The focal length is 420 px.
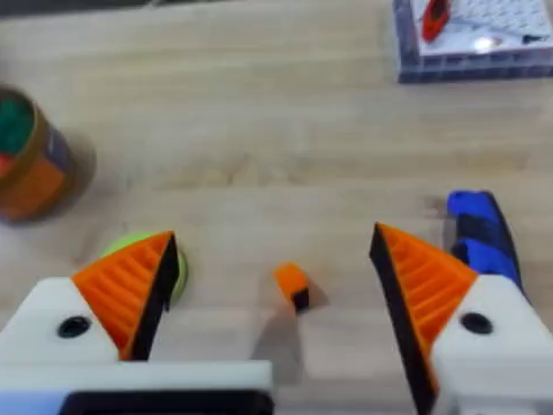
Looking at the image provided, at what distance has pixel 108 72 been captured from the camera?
559 millimetres

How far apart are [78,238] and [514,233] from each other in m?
0.451

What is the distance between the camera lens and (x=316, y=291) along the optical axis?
0.412 meters

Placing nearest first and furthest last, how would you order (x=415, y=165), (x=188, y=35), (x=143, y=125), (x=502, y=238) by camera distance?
1. (x=502, y=238)
2. (x=415, y=165)
3. (x=143, y=125)
4. (x=188, y=35)

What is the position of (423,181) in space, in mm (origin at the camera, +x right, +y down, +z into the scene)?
(155, -27, 448)

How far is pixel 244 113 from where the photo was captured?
507 millimetres

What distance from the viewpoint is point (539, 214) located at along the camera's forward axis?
1.382ft

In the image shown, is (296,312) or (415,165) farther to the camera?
(415,165)

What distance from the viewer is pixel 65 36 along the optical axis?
59.9 cm

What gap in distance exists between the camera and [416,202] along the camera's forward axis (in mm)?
439

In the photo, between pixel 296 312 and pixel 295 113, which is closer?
pixel 296 312

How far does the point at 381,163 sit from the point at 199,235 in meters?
0.211

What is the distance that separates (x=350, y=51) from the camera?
1.738ft

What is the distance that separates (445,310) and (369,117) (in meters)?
0.386

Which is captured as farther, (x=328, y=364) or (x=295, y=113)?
(x=295, y=113)

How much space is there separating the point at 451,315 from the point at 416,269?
0.027 metres

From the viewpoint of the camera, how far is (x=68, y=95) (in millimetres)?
550

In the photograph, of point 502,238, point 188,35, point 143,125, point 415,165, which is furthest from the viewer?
point 188,35

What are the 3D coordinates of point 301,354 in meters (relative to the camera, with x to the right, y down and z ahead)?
(0.023, 0.135, 0.390)

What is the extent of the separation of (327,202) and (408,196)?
0.274 feet

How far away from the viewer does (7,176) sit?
390 millimetres

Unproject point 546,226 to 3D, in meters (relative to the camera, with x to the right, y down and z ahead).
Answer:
(0.263, 0.018, 0.416)
